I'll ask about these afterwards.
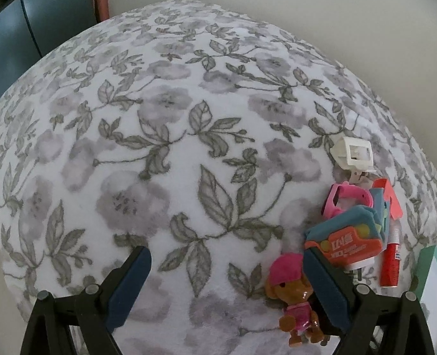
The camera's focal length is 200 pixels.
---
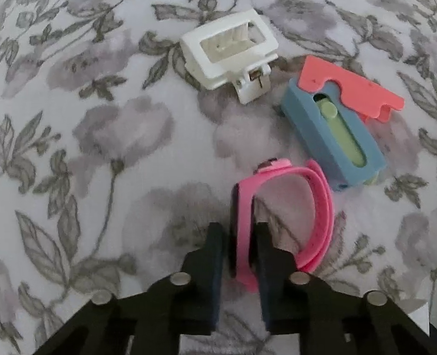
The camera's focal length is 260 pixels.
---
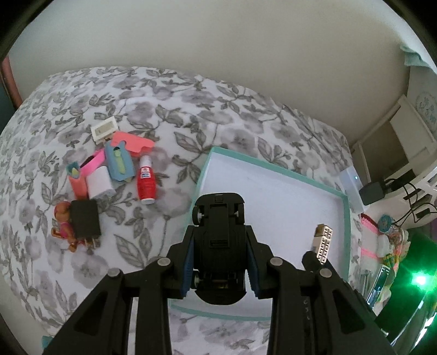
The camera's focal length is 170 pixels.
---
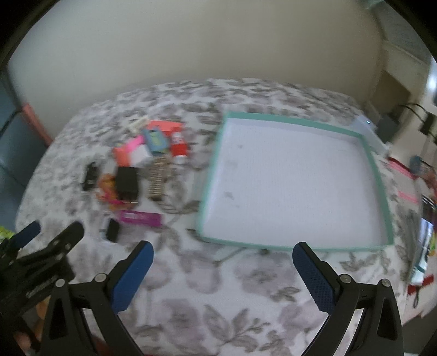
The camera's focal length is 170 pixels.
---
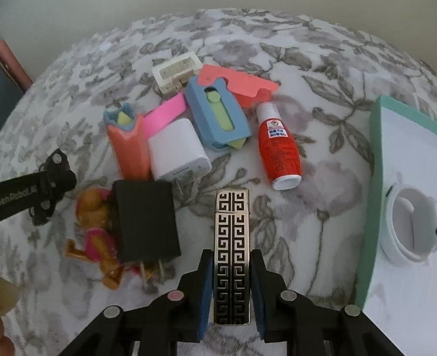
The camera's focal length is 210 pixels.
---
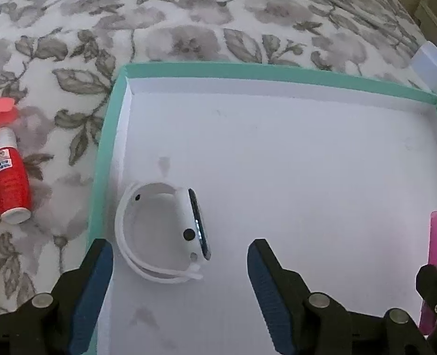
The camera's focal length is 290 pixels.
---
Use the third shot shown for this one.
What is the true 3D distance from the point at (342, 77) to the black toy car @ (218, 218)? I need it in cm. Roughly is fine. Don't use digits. Fifty-one centimetres
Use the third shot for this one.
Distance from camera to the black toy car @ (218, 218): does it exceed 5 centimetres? Yes
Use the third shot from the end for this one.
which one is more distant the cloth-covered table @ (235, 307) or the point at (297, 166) The point at (297, 166)
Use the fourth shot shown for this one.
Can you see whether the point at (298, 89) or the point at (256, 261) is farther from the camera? The point at (298, 89)
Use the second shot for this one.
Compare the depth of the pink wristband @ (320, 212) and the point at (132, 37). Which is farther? The point at (132, 37)
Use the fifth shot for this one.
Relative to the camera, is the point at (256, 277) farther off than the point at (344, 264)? No
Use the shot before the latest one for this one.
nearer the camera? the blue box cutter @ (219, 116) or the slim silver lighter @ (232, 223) The slim silver lighter
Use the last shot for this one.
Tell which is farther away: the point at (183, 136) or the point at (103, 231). The point at (183, 136)
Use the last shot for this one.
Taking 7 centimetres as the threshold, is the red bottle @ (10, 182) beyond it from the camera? Yes
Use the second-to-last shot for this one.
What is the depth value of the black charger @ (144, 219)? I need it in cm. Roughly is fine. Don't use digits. Twelve centimetres
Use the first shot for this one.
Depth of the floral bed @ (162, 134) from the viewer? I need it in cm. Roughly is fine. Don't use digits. Nineteen centimetres
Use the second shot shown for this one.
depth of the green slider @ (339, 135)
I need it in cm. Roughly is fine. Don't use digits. Twelve centimetres
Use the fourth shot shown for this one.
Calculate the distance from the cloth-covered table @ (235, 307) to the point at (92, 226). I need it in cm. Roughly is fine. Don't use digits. Twenty-eight centimetres
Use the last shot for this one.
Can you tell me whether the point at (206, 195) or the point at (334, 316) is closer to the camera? The point at (334, 316)
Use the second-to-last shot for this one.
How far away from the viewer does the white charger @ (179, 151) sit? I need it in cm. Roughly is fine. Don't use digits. Fifteen centimetres
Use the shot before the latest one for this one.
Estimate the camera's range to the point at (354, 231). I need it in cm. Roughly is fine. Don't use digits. Twelve centimetres
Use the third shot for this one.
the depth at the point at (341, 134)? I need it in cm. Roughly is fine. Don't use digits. Forty-one centimetres
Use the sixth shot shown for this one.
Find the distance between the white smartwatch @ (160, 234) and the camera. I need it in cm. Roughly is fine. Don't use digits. Seventeen centimetres
